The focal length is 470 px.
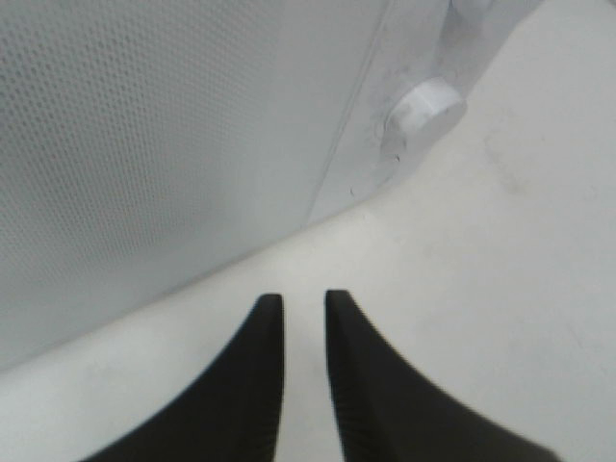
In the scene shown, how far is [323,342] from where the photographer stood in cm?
27.7

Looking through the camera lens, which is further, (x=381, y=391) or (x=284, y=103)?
(x=284, y=103)

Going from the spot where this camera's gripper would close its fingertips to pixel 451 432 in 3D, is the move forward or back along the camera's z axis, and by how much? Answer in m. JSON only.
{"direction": "back", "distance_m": 0.058}

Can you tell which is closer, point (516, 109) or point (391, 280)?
point (391, 280)

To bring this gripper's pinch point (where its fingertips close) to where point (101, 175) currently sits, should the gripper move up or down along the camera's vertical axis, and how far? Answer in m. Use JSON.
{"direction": "up", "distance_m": 0.043}

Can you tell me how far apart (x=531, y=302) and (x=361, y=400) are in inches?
11.24

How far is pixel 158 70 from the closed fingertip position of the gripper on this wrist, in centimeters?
8.1

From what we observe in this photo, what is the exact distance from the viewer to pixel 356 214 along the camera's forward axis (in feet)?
1.075

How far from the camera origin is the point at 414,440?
6.1cm

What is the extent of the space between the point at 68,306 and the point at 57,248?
0.053 metres

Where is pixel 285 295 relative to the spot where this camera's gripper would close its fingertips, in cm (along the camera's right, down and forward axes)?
(-1.3, 1.9, 16.4)

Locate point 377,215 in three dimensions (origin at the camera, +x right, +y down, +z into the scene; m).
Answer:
(0.050, 0.004, 0.331)

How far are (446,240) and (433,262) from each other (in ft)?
0.070

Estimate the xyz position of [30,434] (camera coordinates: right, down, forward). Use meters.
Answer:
(-0.130, 0.105, 0.225)

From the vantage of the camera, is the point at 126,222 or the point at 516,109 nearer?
the point at 126,222

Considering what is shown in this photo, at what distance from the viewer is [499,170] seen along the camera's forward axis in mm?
374

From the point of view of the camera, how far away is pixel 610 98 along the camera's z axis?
442mm

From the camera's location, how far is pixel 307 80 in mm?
173

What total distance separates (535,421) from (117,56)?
0.949 feet

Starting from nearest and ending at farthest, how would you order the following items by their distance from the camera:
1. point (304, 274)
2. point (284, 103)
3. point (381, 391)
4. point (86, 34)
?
1. point (381, 391)
2. point (86, 34)
3. point (284, 103)
4. point (304, 274)

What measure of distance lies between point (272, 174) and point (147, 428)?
0.525ft

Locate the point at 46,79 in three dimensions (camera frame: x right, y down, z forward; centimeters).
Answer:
(-6.1, -3.1, 11.3)

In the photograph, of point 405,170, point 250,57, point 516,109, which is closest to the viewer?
point 250,57

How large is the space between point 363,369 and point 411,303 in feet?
0.752

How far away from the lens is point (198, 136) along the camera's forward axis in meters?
0.163

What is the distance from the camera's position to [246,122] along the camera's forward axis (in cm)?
17.3

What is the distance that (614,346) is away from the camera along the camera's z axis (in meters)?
0.312
